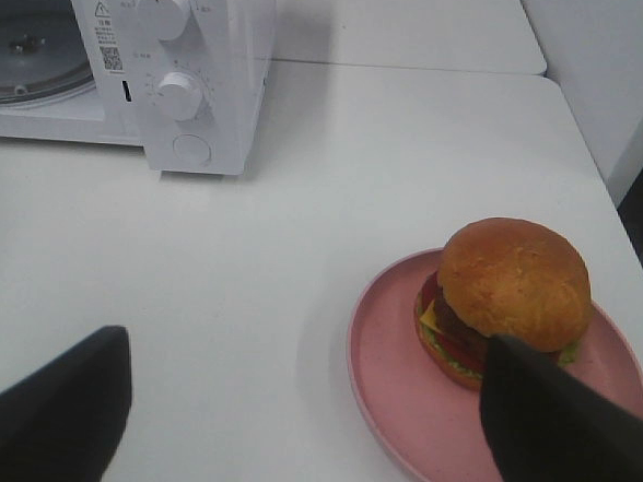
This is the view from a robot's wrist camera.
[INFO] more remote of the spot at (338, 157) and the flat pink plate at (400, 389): the spot at (338, 157)
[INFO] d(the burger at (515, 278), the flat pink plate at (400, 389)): 11.3 cm
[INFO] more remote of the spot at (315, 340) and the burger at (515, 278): the spot at (315, 340)
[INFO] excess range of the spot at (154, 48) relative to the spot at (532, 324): 9.4 cm
